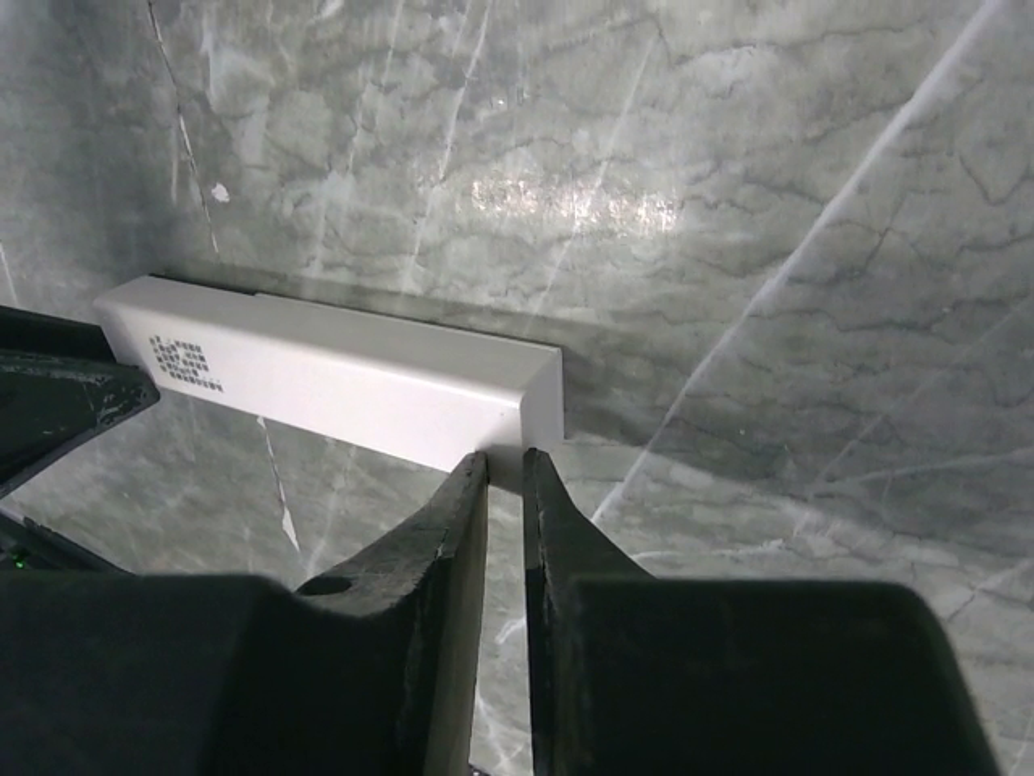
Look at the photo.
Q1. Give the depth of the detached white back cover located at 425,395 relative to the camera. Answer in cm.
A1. 14.4 centimeters.

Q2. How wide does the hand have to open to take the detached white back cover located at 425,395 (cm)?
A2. 3.3 centimeters.

